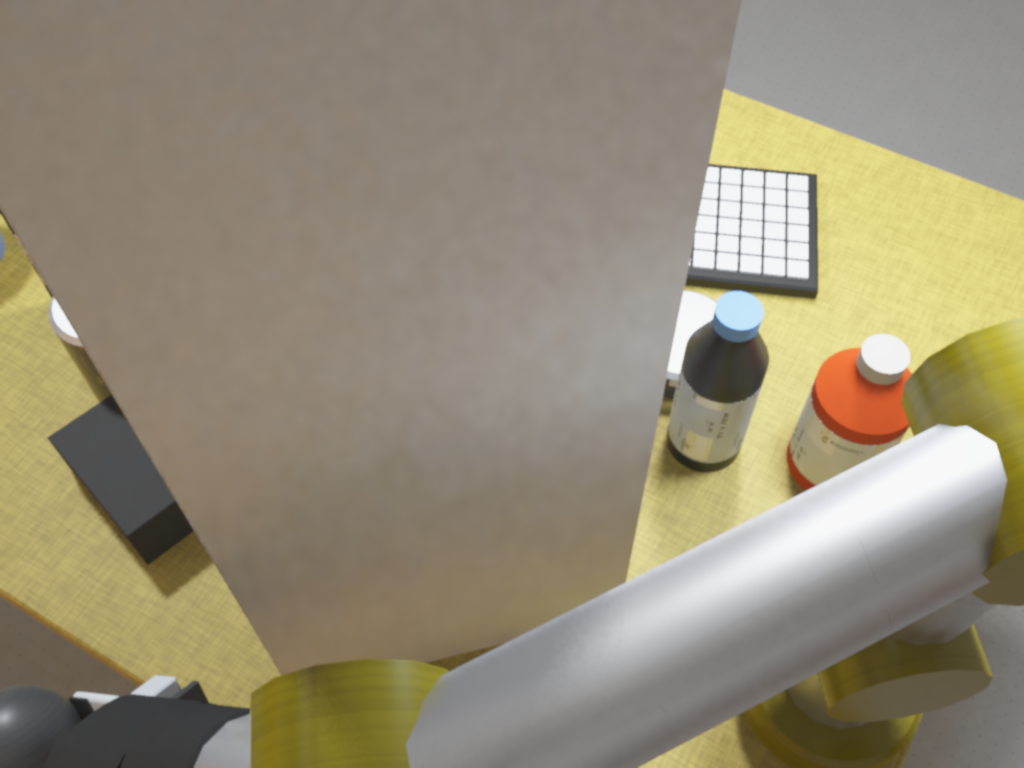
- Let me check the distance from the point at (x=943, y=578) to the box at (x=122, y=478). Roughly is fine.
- 547 millimetres
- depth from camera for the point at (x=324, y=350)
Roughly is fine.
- 412 millimetres
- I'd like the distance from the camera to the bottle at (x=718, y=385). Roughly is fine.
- 705 millimetres
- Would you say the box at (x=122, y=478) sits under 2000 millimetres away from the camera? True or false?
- true
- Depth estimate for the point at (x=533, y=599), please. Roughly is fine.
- 679 millimetres
